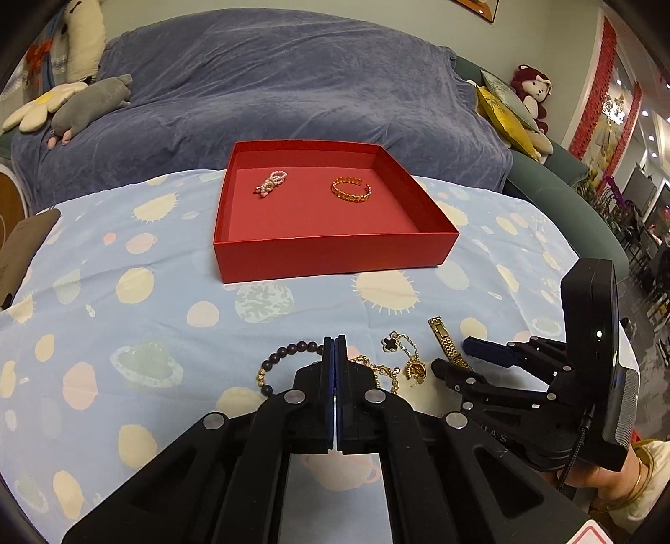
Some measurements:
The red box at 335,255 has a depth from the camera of 23cm.
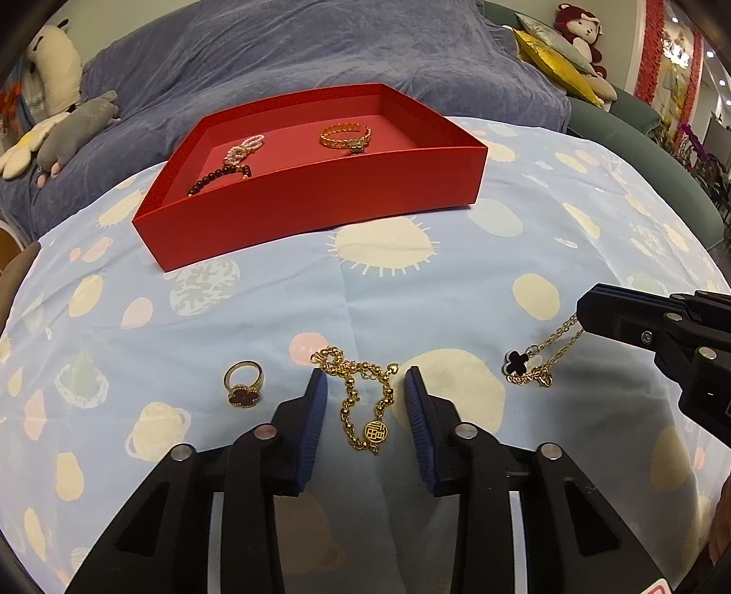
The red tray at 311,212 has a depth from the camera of 17cm.
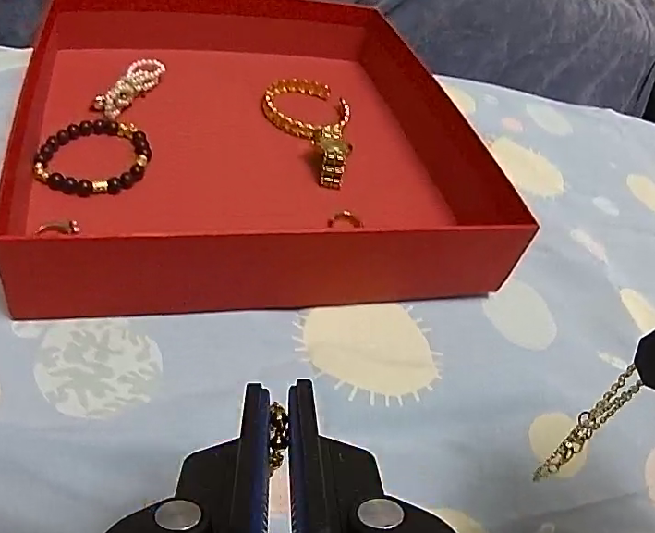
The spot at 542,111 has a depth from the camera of 48cm.
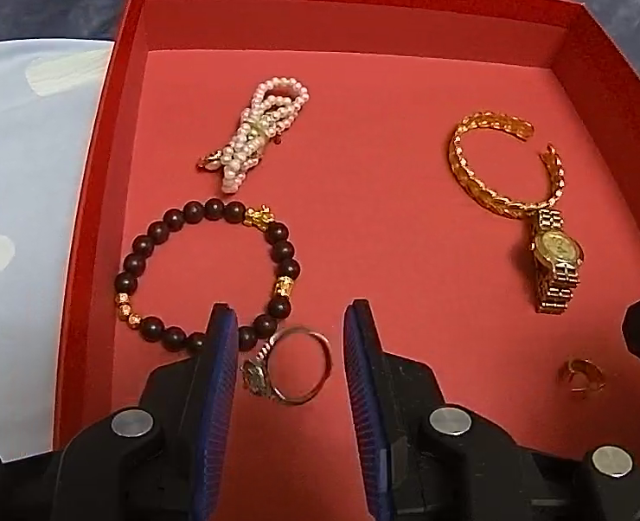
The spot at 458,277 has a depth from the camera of 20cm.
